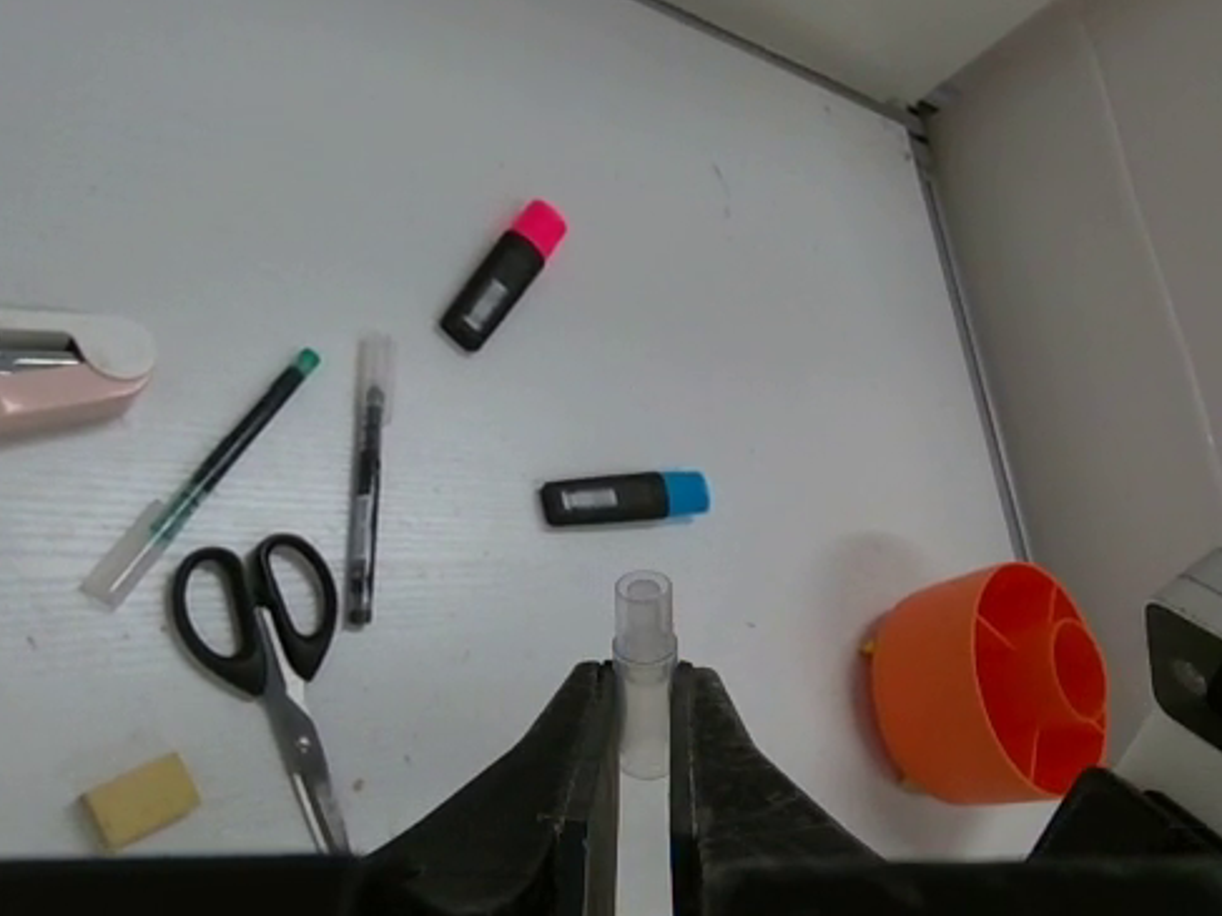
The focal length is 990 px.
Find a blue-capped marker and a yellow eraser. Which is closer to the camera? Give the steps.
Blue-capped marker: at (661, 493), depth ≈ 53.8 cm
Yellow eraser: at (141, 801), depth ≈ 34.5 cm
Comparison: 34.5 < 53.8
Answer: yellow eraser
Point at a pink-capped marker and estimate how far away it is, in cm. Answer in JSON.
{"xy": [525, 247], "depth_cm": 51.9}
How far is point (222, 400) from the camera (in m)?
0.411
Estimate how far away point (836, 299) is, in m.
0.725
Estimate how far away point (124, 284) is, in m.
0.396
